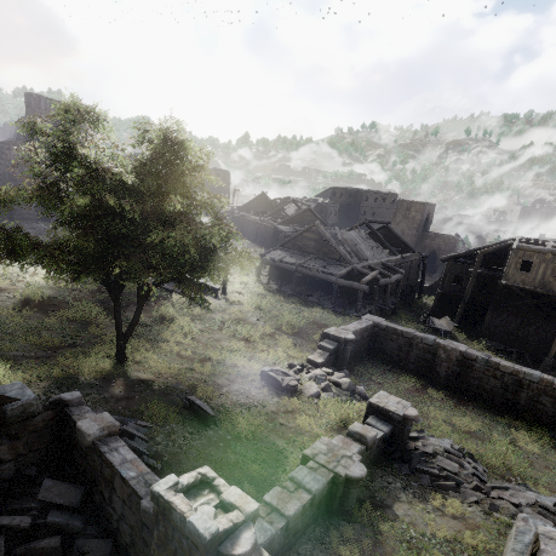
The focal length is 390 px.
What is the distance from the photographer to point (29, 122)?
1279 cm

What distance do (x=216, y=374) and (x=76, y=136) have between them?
10604 millimetres

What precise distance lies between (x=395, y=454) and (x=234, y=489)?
9.47 meters

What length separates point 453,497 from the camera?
500 inches

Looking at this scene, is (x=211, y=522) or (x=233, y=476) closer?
(x=211, y=522)

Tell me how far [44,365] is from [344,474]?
11.5 m

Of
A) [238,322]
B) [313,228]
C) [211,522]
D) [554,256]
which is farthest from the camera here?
[313,228]

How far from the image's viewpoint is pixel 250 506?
627 centimetres

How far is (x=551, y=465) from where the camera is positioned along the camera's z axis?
16.6 m

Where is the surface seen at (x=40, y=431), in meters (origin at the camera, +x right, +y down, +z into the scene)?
(-5.43, 3.51, 8.13)

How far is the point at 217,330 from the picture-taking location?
22.5 meters

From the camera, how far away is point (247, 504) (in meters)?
6.31

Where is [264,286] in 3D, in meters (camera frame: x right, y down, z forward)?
(-1.38, 0.95, 36.89)

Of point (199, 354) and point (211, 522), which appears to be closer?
point (211, 522)

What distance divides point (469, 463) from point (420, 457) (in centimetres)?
199

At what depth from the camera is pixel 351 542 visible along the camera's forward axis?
9.34 m

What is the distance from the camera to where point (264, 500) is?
28.4ft

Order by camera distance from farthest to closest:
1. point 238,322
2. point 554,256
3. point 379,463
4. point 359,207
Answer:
1. point 359,207
2. point 554,256
3. point 238,322
4. point 379,463

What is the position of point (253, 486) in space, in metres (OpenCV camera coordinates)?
(-0.72, 6.12, 10.78)

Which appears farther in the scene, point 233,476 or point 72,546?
point 233,476

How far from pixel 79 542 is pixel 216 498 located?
148 inches

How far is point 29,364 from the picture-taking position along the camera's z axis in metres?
13.7

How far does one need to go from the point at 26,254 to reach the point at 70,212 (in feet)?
10.5
